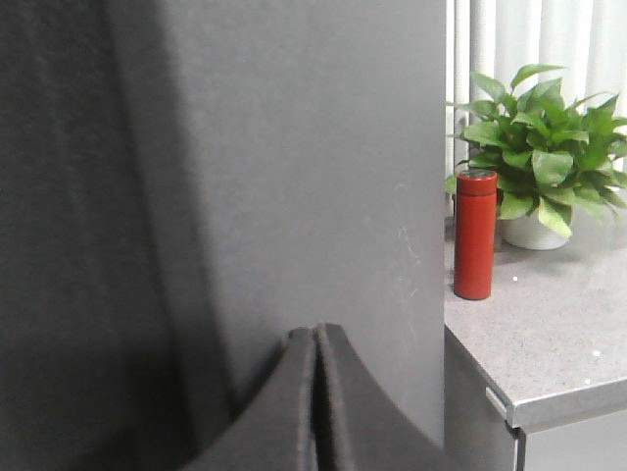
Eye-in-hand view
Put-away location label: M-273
1. checking depth order, the potted plant seen at x=535, y=147 or the grey counter seen at x=549, y=334 nearer the camera? Answer in a sentence.
Between the potted plant seen at x=535, y=147 and the grey counter seen at x=549, y=334, the lens is nearest to the grey counter.
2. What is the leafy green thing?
It is a potted plant.
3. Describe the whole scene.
A large dark grey panel fills the left and middle of the view, with dark, blurry gripper parts at the bottom. To the right, a red cylindrical container stands on a speckled light grey counter in front of a leafy green plant in a white pot.
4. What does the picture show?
It shows a big grey panel close to the camera, with a counter holding a red cylinder and a potted plant on the right.
5. Estimate the distance from the camera to the spot at pixel x=185, y=334. (in mm) Answer in a sentence.
From the viewpoint of this photo, the spot at pixel x=185, y=334 is 97 mm away.
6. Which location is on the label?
M-273
